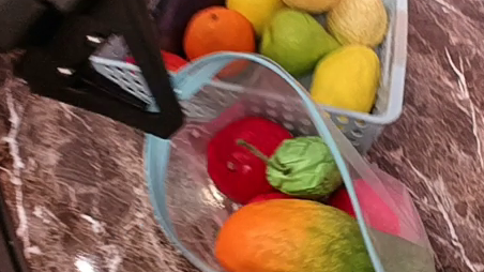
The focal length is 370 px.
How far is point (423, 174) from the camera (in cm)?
33.1
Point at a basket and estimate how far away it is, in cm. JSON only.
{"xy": [362, 127], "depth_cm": 28.4}
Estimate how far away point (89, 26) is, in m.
0.14
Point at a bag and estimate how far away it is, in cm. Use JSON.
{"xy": [191, 208], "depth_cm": 32.8}
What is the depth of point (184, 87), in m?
0.18
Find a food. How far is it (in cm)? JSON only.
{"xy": [345, 84], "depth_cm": 32.1}
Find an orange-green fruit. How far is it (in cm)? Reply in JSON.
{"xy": [281, 240], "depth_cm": 16.7}
